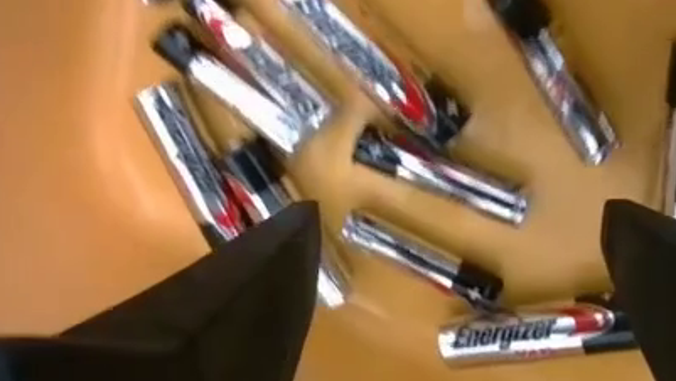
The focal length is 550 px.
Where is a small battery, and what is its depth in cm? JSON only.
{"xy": [464, 279], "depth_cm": 14.1}
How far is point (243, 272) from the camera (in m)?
0.074
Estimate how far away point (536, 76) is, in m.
0.122
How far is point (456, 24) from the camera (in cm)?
12.6
